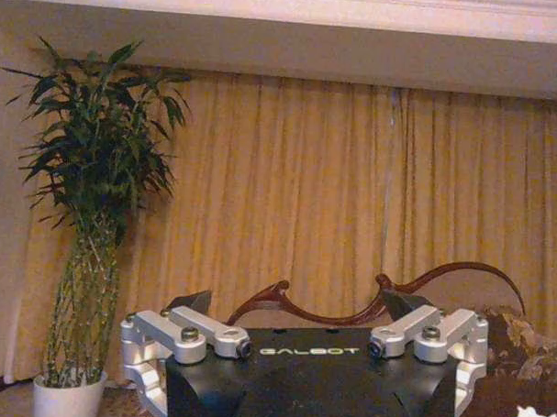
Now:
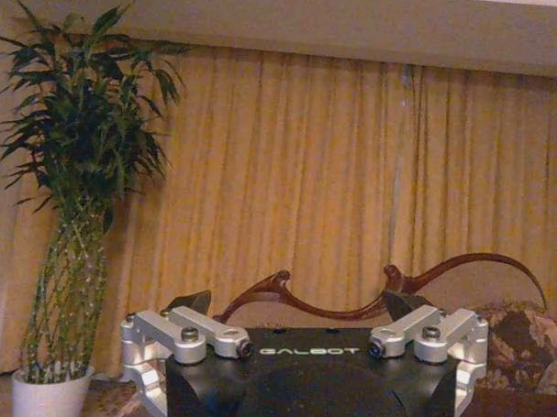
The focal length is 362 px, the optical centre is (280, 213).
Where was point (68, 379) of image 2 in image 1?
[84, 384]
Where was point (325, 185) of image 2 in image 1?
[320, 200]
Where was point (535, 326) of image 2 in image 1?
[512, 328]
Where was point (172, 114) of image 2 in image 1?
[178, 136]
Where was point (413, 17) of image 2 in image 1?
[398, 49]
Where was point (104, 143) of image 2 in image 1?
[117, 165]
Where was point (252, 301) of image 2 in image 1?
[254, 309]
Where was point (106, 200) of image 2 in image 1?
[119, 217]
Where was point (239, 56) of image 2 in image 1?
[239, 81]
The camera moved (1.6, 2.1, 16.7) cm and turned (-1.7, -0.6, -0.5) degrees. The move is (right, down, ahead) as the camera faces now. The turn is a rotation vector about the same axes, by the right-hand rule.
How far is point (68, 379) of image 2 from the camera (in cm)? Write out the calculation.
Same point in image 1: (84, 384)
Lens distortion: small
Corrected for the turn = (84, 384) rotated by (1.7, 0.6, 0.5) degrees = (90, 368)
Parallax in x = 90 - 68 = 22 px
Pixels from centre = 90 - 280 = -190 px
Depth = (focal length * move right - pixels from centre * move ahead) / parallax = (362 * 1.6 - (-190) * 16.7) / 22 = (579.2 - (-3173)) / 22 = 3752.2 / 22 = 170.6 cm
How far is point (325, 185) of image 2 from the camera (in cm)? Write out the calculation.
Same point in image 1: (320, 200)
Lens distortion: small
Corrected for the turn = (320, 200) rotated by (1.7, 0.6, 0.5) degrees = (324, 190)
Parallax in y = 190 - 185 = 5 px, too small to triangulate
Depth: about 242.5 cm
